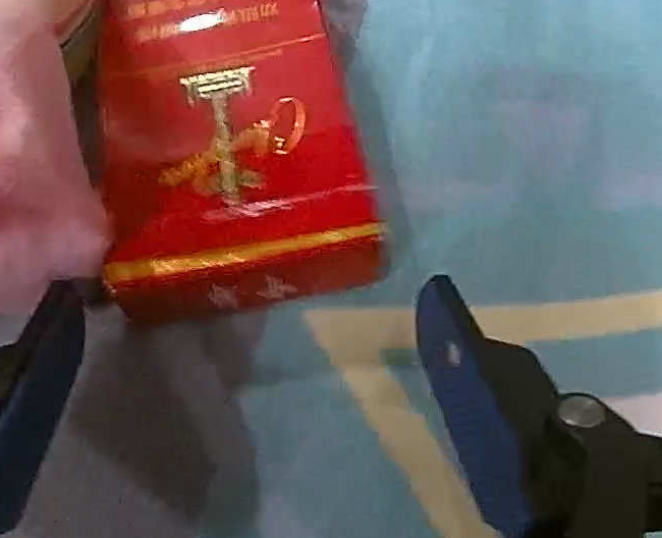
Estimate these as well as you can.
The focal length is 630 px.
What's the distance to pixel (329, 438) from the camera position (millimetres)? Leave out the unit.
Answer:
130
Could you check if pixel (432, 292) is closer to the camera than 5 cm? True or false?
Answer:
false
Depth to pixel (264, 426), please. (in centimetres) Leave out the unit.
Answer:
13.0
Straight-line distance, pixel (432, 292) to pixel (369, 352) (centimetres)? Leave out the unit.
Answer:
2.9
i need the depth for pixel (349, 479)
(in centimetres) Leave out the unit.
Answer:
12.7
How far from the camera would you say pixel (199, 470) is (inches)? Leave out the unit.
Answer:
4.9
